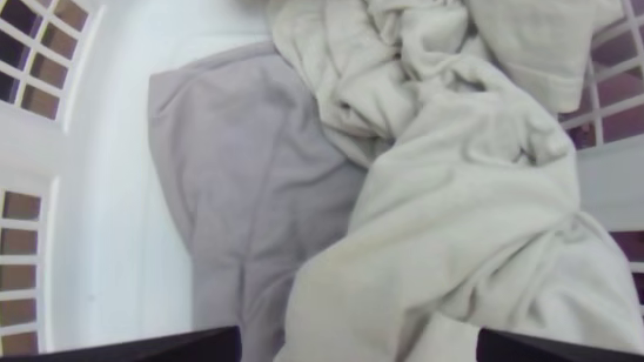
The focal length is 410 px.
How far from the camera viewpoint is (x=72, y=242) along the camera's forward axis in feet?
0.745

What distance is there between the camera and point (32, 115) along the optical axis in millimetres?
203

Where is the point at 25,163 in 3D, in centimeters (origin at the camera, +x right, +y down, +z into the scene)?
(-18.3, -1.7, 20.1)

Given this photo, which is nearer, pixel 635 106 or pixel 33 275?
pixel 635 106

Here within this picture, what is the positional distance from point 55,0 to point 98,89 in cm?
7.3

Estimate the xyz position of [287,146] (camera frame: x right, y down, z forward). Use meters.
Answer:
(-0.019, -0.019, 0.225)

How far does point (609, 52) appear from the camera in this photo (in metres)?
0.173

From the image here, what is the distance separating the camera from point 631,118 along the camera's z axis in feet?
0.531

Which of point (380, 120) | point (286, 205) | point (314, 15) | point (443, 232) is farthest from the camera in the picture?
point (314, 15)

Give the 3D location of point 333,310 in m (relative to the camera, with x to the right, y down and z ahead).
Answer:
(0.004, 0.045, 0.137)

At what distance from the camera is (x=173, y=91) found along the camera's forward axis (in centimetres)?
24.0

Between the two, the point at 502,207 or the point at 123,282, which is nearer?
the point at 502,207

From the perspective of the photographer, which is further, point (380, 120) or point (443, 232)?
point (380, 120)

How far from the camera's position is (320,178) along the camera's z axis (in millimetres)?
219

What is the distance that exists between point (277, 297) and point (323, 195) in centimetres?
5.9

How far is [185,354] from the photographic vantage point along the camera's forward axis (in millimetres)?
76

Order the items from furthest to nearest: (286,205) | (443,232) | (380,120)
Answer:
1. (286,205)
2. (380,120)
3. (443,232)

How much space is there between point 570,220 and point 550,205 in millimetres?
19

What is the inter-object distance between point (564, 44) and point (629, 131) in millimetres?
57

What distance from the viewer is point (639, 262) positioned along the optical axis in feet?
0.482

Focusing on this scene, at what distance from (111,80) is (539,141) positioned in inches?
10.34

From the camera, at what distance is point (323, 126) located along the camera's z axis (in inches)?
8.66

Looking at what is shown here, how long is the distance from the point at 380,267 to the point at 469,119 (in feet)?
0.253
